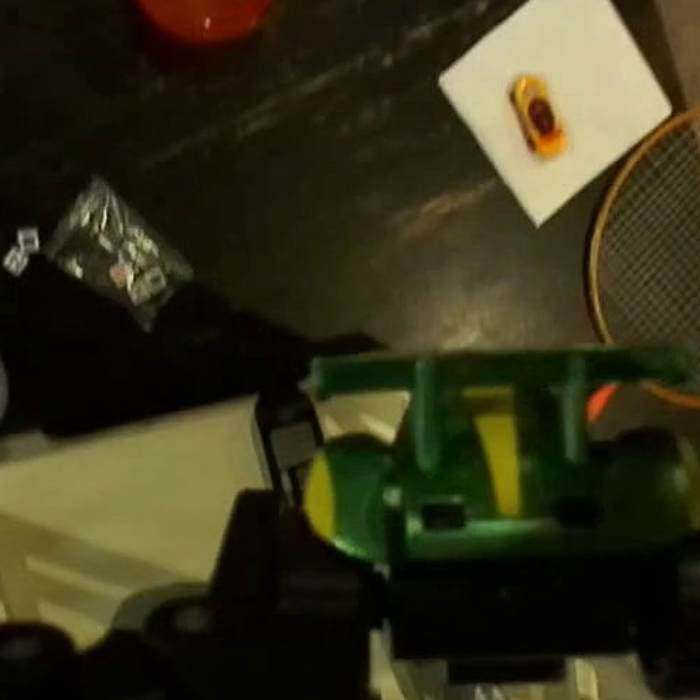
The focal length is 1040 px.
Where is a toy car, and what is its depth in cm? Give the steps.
Position in the image: (546, 140)
Edges: (522, 75), (552, 156)
Apparent size = √((552 − 522)² + (156 − 75)²) = 86 px
Actual size ≈ 7.9 cm
Depth = focal length × actual size / apparent size = 1040 × 7.9 / 86 = 95.5 cm
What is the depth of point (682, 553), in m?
0.15
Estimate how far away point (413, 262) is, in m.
0.99
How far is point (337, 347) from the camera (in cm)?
99.6
